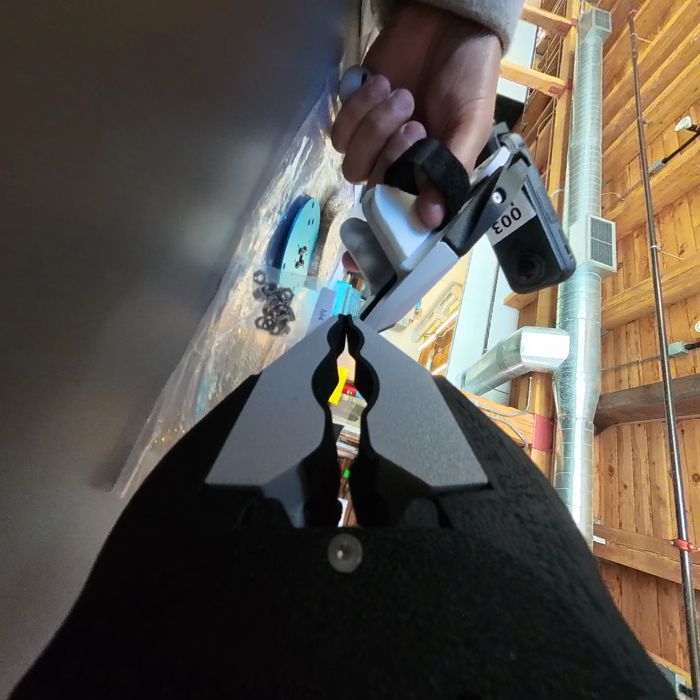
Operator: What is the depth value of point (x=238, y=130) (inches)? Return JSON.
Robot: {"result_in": 3.9}
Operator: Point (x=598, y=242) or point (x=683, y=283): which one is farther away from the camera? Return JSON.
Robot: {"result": "point (x=598, y=242)"}
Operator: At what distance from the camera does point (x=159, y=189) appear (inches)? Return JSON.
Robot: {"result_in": 3.0}
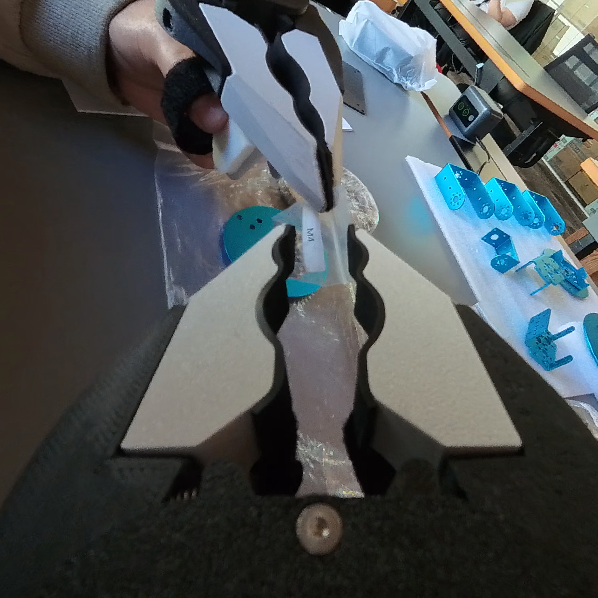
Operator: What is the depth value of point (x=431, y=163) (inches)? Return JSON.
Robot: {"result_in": 19.2}
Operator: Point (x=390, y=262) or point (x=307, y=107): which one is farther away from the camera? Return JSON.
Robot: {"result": "point (x=307, y=107)"}
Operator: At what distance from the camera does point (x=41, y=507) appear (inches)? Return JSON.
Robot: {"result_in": 2.4}
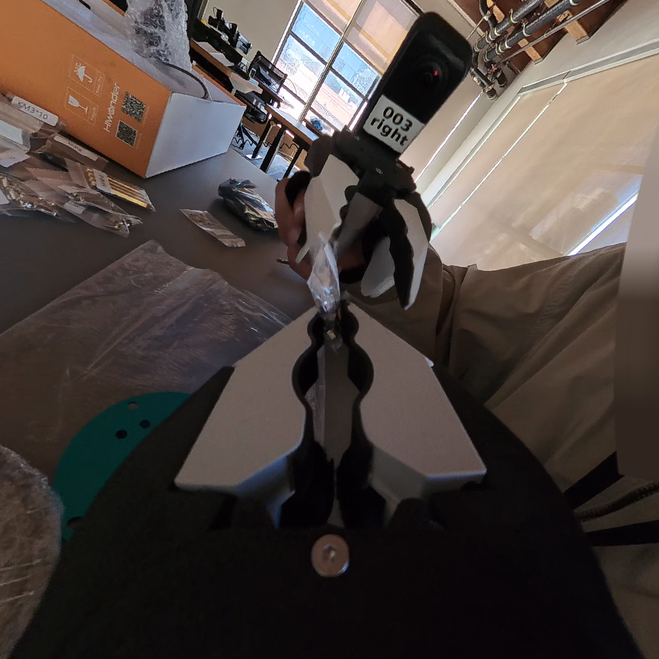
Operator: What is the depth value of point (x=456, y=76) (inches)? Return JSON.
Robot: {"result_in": 8.1}
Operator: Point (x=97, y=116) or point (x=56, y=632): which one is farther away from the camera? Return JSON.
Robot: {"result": "point (x=97, y=116)"}
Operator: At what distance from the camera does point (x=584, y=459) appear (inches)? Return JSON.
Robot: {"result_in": 10.1}
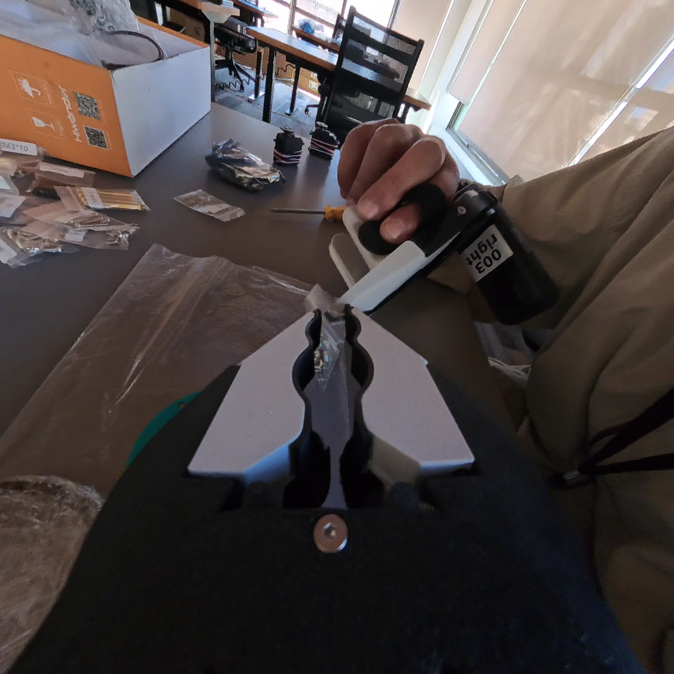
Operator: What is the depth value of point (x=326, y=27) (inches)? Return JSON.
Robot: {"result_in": 179.0}
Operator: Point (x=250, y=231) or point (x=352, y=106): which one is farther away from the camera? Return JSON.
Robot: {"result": "point (x=352, y=106)"}
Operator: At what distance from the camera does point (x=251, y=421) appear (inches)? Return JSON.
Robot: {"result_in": 3.0}
